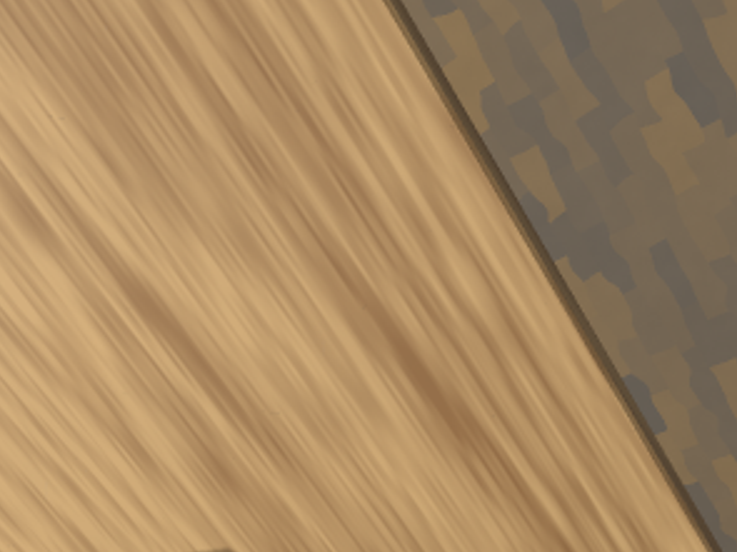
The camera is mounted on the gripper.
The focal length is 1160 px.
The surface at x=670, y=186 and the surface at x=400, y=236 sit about 963 mm from each other.
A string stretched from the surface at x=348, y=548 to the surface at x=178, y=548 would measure 81 mm.
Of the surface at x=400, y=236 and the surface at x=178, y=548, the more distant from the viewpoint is the surface at x=178, y=548.
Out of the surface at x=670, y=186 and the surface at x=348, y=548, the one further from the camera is the surface at x=670, y=186.
